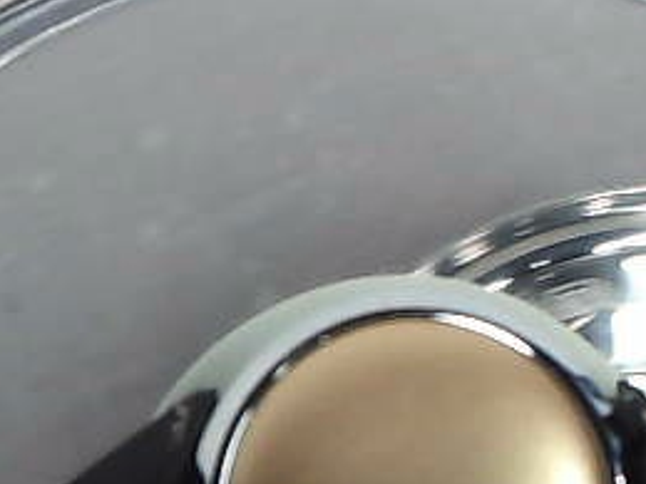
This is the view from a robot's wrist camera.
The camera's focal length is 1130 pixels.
i need the depth for the lid @ <98, 219>
Give it in metres. 0.63 metres
Is point <88, 192> more than 1.3 metres from where the picture was taken? Reply YES or NO. NO
Does point <234, 264> sit beyond the 0.3 metres mark from the camera? Reply YES or NO. YES
From the camera's point of view, is point <244, 16> or point <132, 264> farther away? Point <244, 16>
Compare the depth of point <627, 3> and point <259, 348>. Which is farther? Point <627, 3>
Is point <105, 197> out past 0.28 metres from the camera? Reply YES or NO. YES
what is distance between point <259, 348> and the lid @ <98, 219>
Give it in metres. 0.52 metres
Checking: how far is point <88, 192> from point <234, 264> (metres)? 0.11 metres
